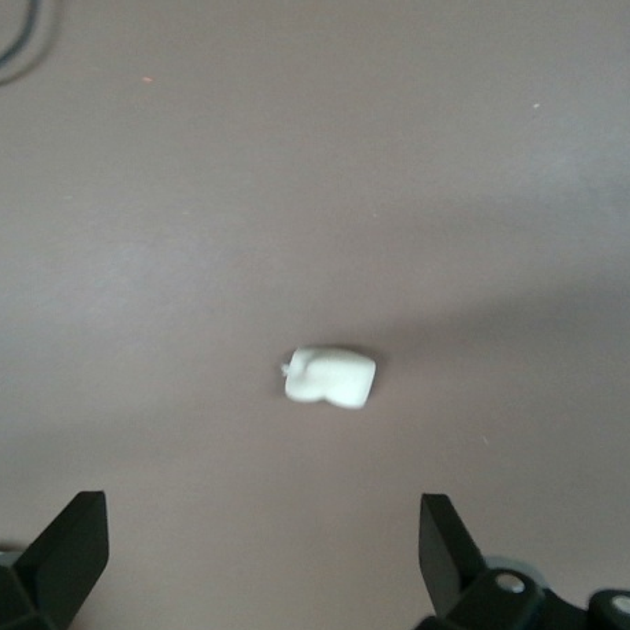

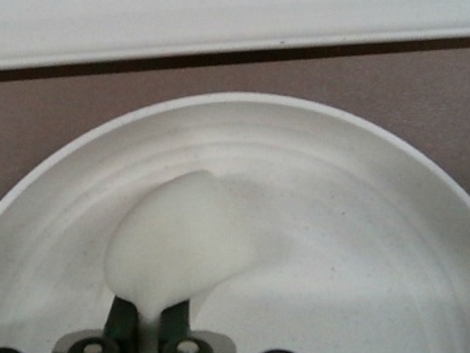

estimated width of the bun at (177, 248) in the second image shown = 3.5 centimeters.
